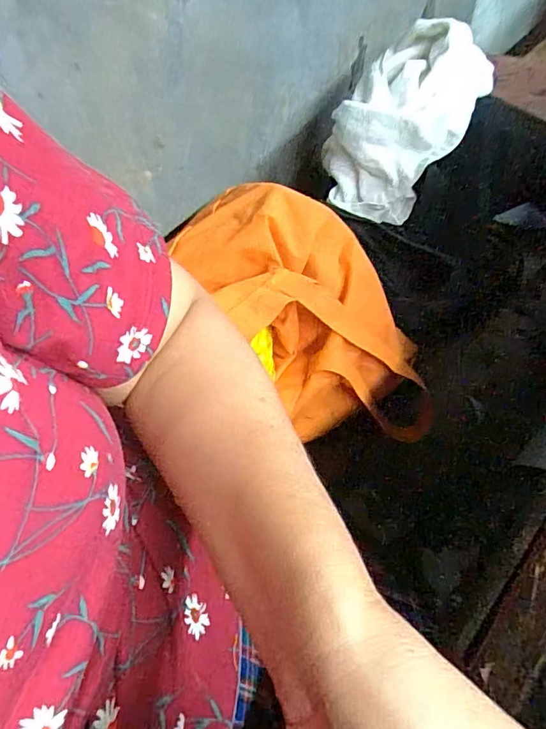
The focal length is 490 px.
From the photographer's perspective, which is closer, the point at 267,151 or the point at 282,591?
the point at 282,591

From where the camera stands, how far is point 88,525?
20.0 centimetres

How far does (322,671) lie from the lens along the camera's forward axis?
0.15 m

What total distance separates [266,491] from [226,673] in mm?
145

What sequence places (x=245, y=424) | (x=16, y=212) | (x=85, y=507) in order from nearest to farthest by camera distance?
1. (x=16, y=212)
2. (x=85, y=507)
3. (x=245, y=424)

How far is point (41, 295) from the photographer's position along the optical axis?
0.18 m

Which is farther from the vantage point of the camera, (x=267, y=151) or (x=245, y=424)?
(x=267, y=151)

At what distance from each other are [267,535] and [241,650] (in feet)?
0.49

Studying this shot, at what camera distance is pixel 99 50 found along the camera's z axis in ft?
1.40

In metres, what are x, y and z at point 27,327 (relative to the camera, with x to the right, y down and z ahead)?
(-0.093, -0.014, 0.185)

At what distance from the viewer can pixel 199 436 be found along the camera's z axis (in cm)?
23.3

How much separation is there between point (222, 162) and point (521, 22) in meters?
0.83

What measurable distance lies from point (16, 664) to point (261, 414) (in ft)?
0.44

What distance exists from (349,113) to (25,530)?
0.56 metres

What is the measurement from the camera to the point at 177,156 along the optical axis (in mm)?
540

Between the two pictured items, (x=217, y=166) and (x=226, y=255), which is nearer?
(x=226, y=255)

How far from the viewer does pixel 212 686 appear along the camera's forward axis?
0.876 ft

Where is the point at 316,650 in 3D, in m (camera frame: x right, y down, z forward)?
(0.014, 0.090, 0.154)

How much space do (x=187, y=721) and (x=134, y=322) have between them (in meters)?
0.21

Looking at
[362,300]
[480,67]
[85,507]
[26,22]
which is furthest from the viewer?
[480,67]

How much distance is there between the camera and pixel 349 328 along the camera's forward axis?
0.45 metres

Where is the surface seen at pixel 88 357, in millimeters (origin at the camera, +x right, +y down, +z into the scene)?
(-79, -3, 209)

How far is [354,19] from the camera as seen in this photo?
654 millimetres
